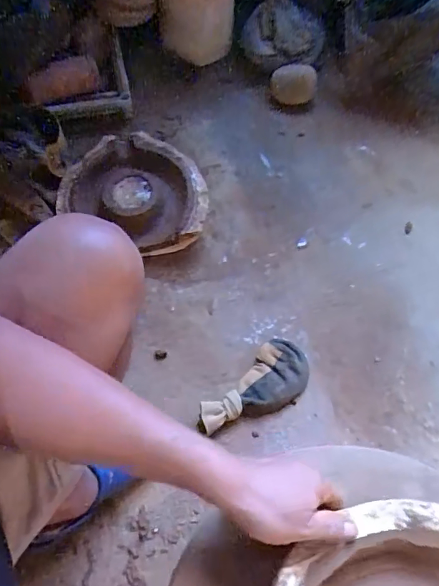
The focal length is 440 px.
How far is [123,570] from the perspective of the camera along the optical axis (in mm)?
671

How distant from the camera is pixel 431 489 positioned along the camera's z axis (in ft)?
1.608

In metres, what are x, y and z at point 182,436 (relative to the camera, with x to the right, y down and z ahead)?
(-0.032, 0.123, 0.371)

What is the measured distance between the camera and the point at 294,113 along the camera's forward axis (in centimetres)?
107.7

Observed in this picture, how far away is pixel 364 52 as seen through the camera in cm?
104.7

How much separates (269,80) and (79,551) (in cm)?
105.5

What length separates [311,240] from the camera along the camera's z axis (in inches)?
36.92

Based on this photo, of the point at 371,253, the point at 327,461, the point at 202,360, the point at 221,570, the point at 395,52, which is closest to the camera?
the point at 221,570

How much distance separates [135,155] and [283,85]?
1.409 feet

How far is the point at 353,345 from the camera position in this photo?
2.760ft

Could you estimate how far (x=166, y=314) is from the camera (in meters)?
0.852

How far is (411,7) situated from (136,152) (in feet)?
2.152

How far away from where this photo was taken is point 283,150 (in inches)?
40.79

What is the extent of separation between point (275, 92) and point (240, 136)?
0.134 meters

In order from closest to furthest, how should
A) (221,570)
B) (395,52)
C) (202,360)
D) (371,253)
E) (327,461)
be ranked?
(221,570) → (327,461) → (202,360) → (371,253) → (395,52)

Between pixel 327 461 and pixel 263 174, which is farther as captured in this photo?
pixel 263 174

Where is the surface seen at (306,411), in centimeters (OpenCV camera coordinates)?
(15.5, 21.1, 78.7)

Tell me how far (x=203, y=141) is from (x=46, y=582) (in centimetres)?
93.6

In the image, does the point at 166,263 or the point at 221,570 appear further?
the point at 166,263

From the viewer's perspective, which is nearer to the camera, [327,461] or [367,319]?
[327,461]

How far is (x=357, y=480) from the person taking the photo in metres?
0.492

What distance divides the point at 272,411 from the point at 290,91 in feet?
2.494

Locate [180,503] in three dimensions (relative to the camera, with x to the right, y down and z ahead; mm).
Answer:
(-65, 347, 714)
